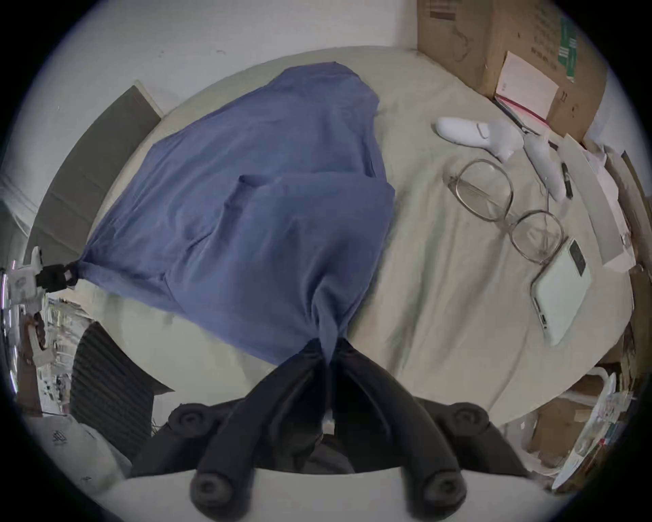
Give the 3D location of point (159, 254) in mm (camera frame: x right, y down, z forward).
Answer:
(-214, -9, 188)

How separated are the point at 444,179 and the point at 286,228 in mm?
169

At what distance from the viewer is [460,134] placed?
17.7 cm

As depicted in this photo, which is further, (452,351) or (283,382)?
(452,351)

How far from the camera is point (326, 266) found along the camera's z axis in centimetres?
14.5

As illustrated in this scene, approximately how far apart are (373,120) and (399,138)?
48mm

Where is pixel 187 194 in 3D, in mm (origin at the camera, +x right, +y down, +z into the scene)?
(-192, -93, 212)

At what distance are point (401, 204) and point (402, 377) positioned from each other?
144 mm

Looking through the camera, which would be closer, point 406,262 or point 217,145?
point 406,262

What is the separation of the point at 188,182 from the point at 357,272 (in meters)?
0.270

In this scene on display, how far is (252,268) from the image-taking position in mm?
153

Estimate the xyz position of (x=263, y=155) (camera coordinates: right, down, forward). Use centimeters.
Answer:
(-7.8, -13.2, 20.9)

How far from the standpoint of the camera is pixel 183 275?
0.169 metres

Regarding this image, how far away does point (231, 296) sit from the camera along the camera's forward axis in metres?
0.149

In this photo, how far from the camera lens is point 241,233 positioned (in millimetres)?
169

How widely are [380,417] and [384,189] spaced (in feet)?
0.536

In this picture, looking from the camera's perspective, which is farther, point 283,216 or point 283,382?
point 283,216

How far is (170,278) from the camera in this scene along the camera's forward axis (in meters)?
0.171

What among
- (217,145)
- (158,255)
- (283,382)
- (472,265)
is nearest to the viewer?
(283,382)

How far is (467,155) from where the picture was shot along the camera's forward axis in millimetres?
174

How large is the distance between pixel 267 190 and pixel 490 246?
0.222 metres

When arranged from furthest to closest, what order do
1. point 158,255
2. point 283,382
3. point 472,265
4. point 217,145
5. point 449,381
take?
point 217,145
point 158,255
point 472,265
point 449,381
point 283,382

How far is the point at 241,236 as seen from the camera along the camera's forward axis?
167 mm
